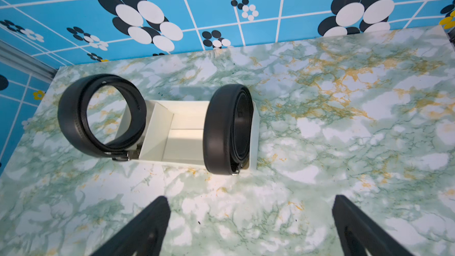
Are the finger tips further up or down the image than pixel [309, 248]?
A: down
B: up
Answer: B
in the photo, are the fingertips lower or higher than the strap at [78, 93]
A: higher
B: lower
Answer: B
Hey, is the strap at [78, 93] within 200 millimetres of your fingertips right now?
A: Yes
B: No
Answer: B
